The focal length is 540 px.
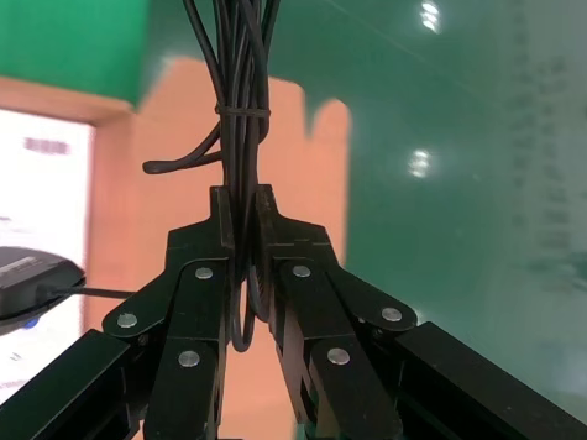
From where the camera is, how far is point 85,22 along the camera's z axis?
0.376 metres

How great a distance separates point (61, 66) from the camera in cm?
36.1

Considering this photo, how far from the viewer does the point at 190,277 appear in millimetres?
116

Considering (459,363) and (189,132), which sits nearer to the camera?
(459,363)

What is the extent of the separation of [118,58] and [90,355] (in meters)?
0.355

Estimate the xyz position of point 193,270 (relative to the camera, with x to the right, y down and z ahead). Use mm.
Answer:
(-23, 11, 119)

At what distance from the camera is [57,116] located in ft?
1.158

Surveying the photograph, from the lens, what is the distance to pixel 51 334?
358 millimetres

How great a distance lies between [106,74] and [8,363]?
0.218 meters

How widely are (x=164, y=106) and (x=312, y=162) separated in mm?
170

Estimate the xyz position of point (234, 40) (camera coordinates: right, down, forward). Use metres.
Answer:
(-0.015, -0.046, 0.135)

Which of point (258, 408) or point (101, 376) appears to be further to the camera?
point (258, 408)

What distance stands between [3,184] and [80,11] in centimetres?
14.3

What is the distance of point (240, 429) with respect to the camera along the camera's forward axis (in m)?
0.443

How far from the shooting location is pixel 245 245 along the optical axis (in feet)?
0.492

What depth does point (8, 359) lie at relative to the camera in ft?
1.098

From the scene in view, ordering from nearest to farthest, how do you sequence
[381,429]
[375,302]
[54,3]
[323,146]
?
[381,429]
[375,302]
[54,3]
[323,146]

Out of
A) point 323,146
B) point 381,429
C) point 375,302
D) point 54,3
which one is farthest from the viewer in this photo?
point 323,146

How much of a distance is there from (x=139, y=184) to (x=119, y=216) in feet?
0.088

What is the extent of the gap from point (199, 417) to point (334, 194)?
1.540 feet

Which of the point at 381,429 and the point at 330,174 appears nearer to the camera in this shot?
the point at 381,429

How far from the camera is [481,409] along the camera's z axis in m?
0.088

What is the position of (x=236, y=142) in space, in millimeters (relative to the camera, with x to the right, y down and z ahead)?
(-15, -20, 141)
